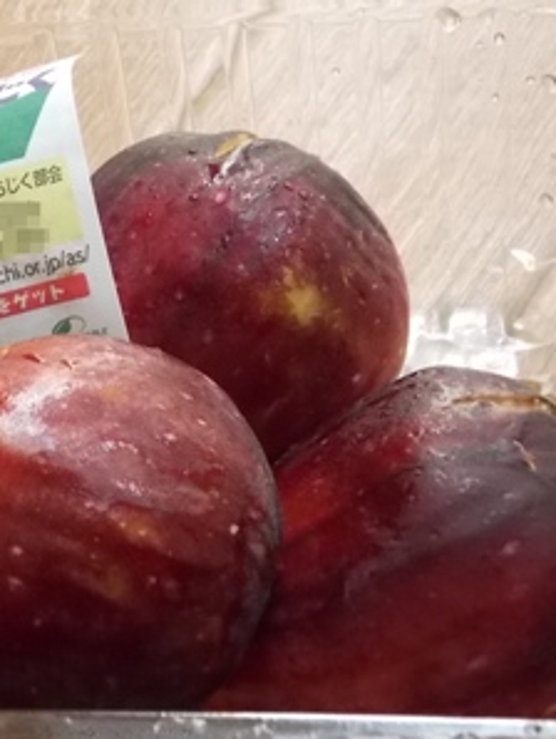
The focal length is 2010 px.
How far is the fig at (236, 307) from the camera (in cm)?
35.0
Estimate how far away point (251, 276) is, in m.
0.320
